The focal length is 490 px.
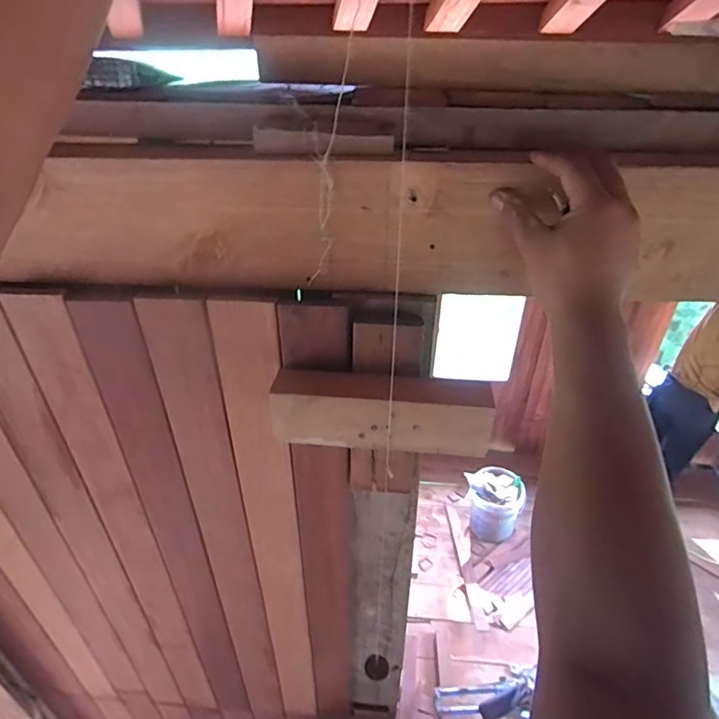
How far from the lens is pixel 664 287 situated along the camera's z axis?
45.0 centimetres

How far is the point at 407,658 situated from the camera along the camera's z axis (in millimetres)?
2475

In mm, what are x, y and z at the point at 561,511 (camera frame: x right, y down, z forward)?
(134, 101, 327)

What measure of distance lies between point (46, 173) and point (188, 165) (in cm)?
13.0

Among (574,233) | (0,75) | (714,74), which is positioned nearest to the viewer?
(0,75)

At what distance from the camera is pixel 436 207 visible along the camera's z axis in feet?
1.377

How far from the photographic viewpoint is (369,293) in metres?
0.470

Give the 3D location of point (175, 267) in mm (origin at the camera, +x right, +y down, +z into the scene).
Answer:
(-177, -88, 468)

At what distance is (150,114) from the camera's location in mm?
444

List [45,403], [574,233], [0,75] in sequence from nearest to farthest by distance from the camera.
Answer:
[0,75] → [574,233] → [45,403]

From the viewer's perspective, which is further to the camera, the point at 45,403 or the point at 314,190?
the point at 45,403

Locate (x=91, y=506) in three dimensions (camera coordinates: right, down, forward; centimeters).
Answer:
(-34.9, 19.2, 63.5)

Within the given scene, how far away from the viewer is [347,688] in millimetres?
885

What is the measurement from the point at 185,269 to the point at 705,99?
0.470 m

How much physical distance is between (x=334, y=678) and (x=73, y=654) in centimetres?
48.4

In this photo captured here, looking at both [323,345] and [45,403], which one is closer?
[323,345]

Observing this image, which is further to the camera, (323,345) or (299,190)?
(323,345)

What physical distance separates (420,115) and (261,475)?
1.364 feet

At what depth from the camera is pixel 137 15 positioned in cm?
102.3

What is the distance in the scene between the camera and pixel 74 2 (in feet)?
0.665

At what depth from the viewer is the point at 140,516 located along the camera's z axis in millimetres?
652

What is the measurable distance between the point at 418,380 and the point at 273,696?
0.793m

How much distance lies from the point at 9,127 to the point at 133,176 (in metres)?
0.253
